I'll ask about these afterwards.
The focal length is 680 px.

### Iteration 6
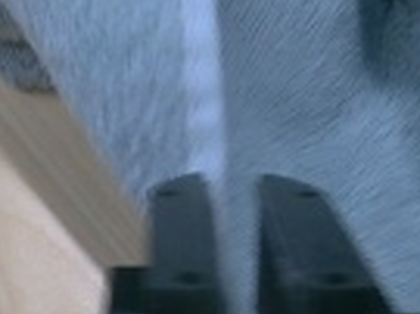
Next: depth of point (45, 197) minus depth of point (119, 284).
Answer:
8.9 cm
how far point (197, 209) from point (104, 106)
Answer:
4.8 cm

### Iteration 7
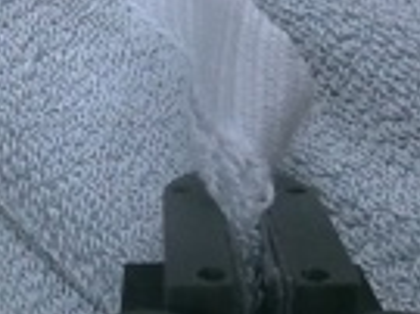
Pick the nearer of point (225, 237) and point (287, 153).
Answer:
point (225, 237)
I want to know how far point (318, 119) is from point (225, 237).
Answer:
4.7 cm
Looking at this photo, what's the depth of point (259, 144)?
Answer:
11.3 cm

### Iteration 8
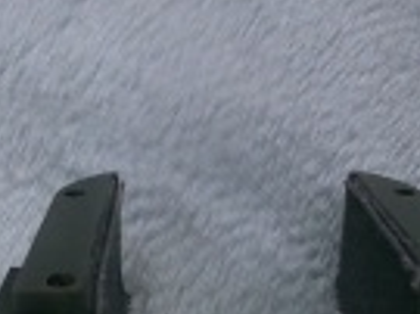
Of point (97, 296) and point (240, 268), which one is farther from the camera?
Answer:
point (240, 268)
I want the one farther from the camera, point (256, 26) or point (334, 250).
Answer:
point (256, 26)
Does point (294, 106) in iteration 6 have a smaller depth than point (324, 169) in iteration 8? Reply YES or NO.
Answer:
NO
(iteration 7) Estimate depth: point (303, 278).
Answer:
7.8 cm
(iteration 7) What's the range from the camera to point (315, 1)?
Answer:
14.8 cm
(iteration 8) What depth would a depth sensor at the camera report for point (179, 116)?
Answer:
13.4 cm
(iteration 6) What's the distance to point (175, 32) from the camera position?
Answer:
13.3 cm
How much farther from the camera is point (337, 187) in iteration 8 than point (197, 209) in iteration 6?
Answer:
2.2 cm
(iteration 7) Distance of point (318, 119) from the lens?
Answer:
12.7 cm
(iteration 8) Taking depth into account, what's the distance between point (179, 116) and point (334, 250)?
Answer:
4.3 cm
